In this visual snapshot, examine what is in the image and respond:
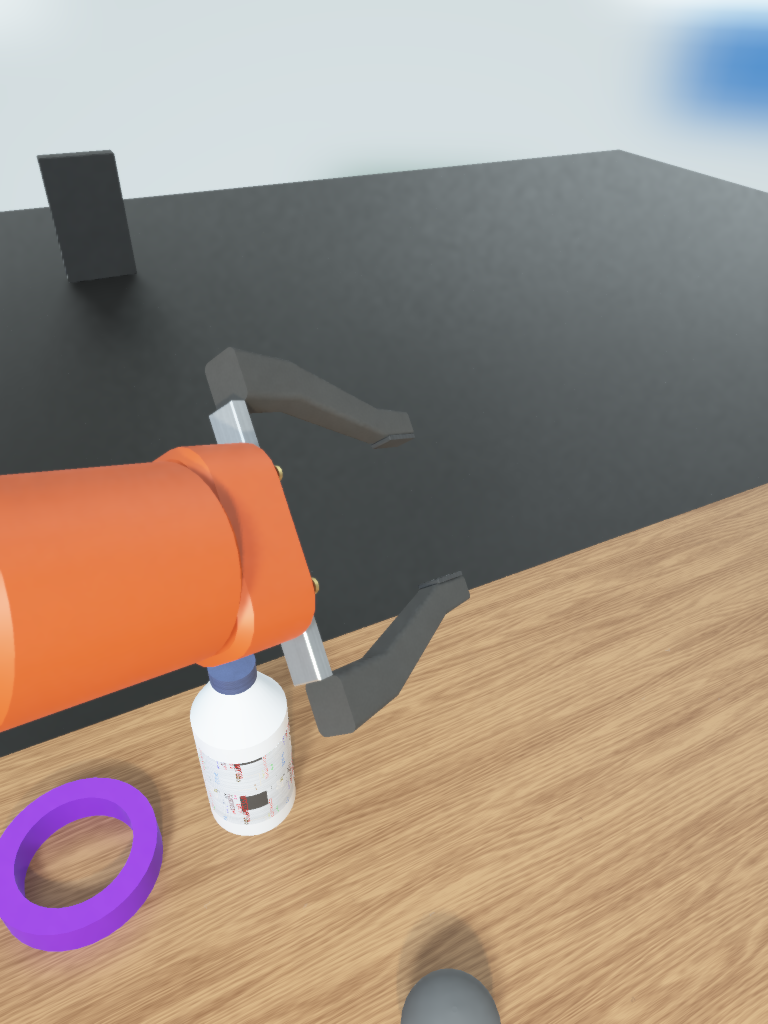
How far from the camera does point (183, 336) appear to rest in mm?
2712

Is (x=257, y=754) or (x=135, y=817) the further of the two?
(x=135, y=817)

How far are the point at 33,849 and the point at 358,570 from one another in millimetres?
1210

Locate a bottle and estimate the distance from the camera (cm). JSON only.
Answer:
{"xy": [244, 747], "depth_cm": 45.8}

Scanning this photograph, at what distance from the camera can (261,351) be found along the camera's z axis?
2.622 meters

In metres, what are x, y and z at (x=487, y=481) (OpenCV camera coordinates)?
(0.287, -0.085, 1.996)

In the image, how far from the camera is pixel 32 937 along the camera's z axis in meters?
0.448

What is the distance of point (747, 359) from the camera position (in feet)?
8.681

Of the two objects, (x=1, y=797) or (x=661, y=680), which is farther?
(x=661, y=680)

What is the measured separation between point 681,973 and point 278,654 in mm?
1111

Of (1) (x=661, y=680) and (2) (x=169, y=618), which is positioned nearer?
(2) (x=169, y=618)

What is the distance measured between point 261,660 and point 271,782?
100.5 cm

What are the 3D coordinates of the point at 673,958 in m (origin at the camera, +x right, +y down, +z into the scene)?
(0.186, 0.286, 0.462)

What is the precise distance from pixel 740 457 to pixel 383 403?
108.9 centimetres

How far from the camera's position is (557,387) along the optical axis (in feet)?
8.019

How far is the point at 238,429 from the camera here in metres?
0.214

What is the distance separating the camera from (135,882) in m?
0.470

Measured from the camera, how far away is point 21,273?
3.206m
